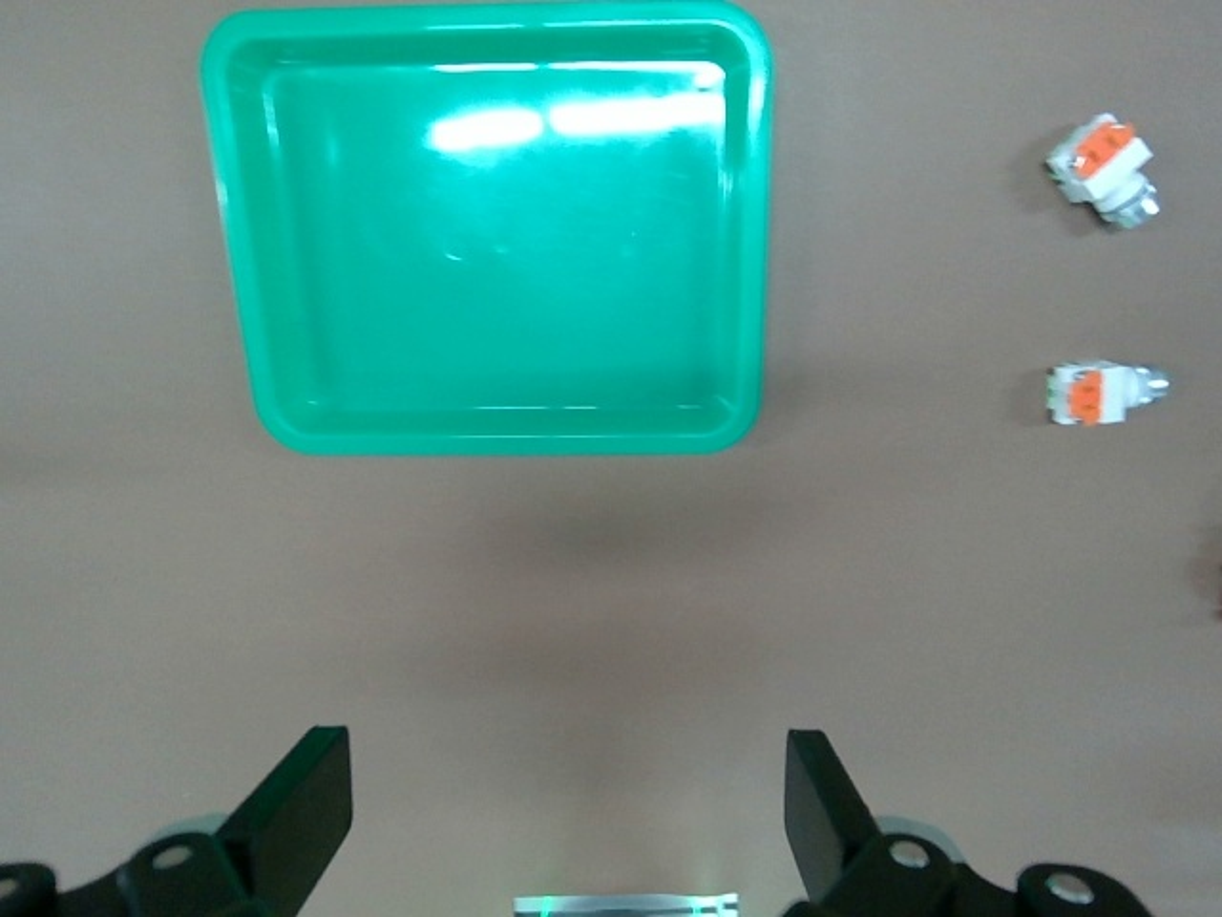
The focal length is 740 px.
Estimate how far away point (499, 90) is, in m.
0.451
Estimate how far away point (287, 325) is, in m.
0.488
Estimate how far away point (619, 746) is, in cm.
58.8
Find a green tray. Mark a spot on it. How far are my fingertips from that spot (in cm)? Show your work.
Where the fingertips would meet: at (570, 746), depth ≈ 16.4 cm
Green tray: at (493, 211), depth ≈ 47.2 cm
Ahead = object depth − fingertip depth = 47.2 − 16.4 = 30.8 cm
Right of the fingertips ≈ -6.8 cm
Down from the fingertips ≈ -22.5 cm
Total distance = √(ahead² + right² + down²) = √(30.8² + (-6.8)² + (-22.5)²) = 38.7 cm
